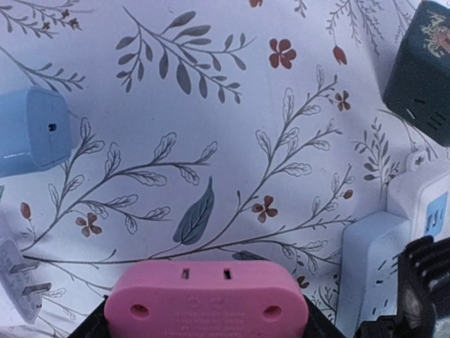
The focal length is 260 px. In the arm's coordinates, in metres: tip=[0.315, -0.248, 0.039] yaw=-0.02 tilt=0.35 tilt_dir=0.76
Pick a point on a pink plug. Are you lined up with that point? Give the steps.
Pink plug: pixel (174, 313)
Where the gripper would land: (205, 310)
Error right in the image ≈ -0.014 m
Error up in the image ≈ 0.017 m
Image right, in the arm's axes = (cos(yaw), sin(yaw)) = (cos(-0.02), sin(-0.02)) = (1.000, -0.020)
Image up, in the arm's axes = (-sin(yaw), cos(yaw)) = (0.020, 1.000)
Move = error right × image right + error up × image up = -0.014 × (1.000, -0.020) + 0.017 × (0.020, 1.000) = (-0.014, 0.017) m
Target = tip + move = (0.315, -0.248) + (-0.014, 0.017) = (0.301, -0.231) m
Length of the move = √((-0.014)² + 0.017²) = 0.022 m
Lined up (within 0.02 m)? 0.022 ≥ 0.02, so no
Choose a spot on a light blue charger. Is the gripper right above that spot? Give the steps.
Light blue charger: pixel (17, 132)
Where the gripper would land: (205, 310)
Error right in the image ≈ -0.056 m
Error up in the image ≈ 0.070 m
Image right, in the arm's axes = (cos(yaw), sin(yaw)) = (cos(-0.02), sin(-0.02)) = (1.000, -0.020)
Image up, in the arm's axes = (-sin(yaw), cos(yaw)) = (0.020, 1.000)
Move = error right × image right + error up × image up = -0.056 × (1.000, -0.020) + 0.070 × (0.020, 1.000) = (-0.055, 0.071) m
Target = tip + move = (0.315, -0.248) + (-0.055, 0.071) = (0.260, -0.177) m
Length of the move = √((-0.055)² + 0.071²) = 0.090 m
Lined up (within 0.02 m)? 0.090 ≥ 0.02, so no
